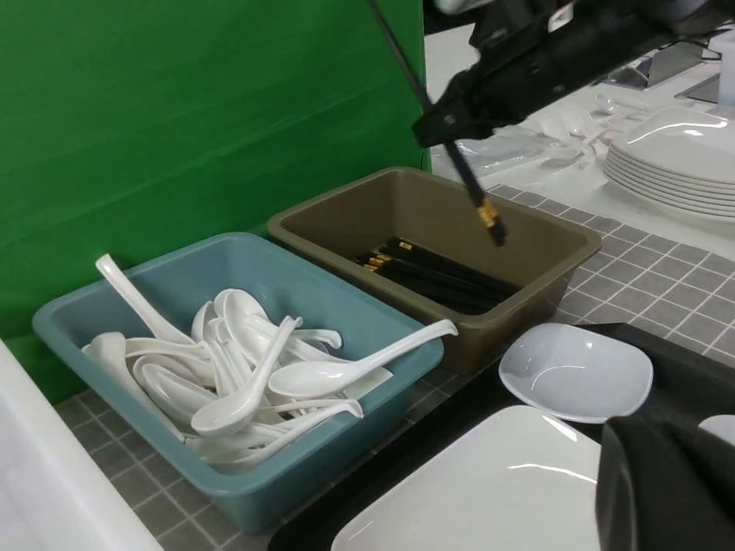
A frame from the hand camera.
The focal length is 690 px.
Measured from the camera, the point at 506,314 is 61 cm away.
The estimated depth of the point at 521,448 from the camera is 57 cm.
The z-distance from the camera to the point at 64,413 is 66 cm.
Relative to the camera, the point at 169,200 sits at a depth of 69 cm.
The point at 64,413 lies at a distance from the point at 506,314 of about 42 cm.
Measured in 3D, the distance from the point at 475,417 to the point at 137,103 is 41 cm.
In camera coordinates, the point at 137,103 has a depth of 63 cm.
